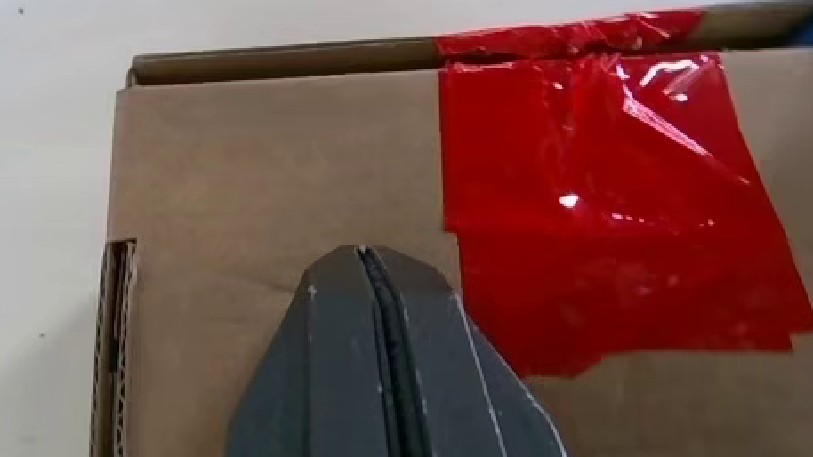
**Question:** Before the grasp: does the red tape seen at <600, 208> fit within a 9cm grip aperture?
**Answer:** yes

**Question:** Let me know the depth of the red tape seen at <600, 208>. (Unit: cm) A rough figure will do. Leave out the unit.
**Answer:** 10

